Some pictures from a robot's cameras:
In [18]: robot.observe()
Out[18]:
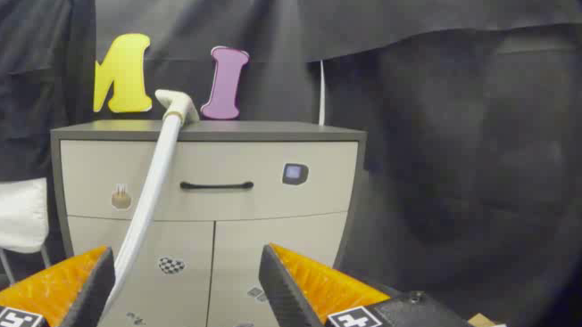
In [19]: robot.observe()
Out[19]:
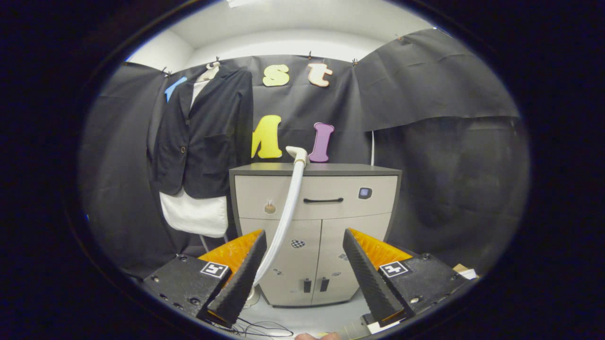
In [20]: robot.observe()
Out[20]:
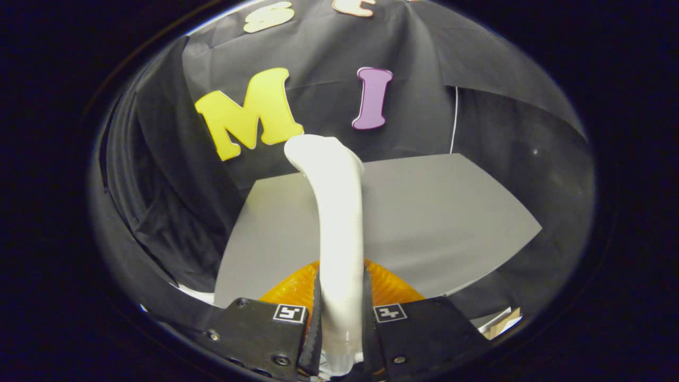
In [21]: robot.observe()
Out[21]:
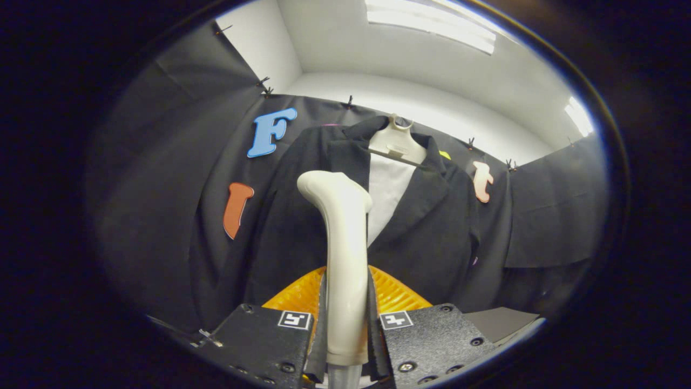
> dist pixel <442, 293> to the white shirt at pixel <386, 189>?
Roughly 0.214 metres in a straight line.
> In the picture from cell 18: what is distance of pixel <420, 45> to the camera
It's roughly 0.725 metres from the lens.
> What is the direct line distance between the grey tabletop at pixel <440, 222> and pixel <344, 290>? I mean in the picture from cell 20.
It comes to 0.178 metres.
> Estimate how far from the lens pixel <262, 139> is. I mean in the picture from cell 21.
Estimated at 0.718 metres.
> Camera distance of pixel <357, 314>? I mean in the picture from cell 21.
Roughly 0.083 metres from the viewpoint.
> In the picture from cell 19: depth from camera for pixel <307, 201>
The depth is 0.430 metres.
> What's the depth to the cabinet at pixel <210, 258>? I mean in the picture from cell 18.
0.483 metres.
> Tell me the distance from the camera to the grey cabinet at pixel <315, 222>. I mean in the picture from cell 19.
0.447 metres from the camera.
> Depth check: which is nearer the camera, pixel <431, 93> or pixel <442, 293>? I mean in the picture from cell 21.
Pixel <442, 293> is closest.
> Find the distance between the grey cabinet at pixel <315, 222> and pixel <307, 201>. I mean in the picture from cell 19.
Close to 0.086 metres.
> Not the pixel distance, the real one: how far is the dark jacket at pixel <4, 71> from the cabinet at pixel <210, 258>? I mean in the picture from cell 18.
Approximately 0.591 metres.
